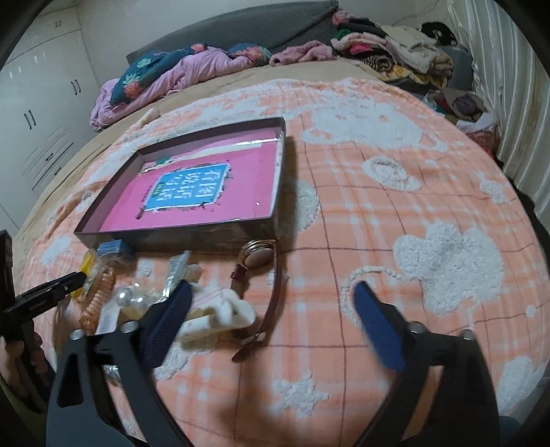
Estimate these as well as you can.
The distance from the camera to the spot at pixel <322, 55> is 99.2 cm.
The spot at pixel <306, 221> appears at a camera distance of 19.7 cm.
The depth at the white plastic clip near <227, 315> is 12.0 cm.
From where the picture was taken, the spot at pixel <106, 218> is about 27.2 cm away.
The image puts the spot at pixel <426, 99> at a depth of 94.0 cm.
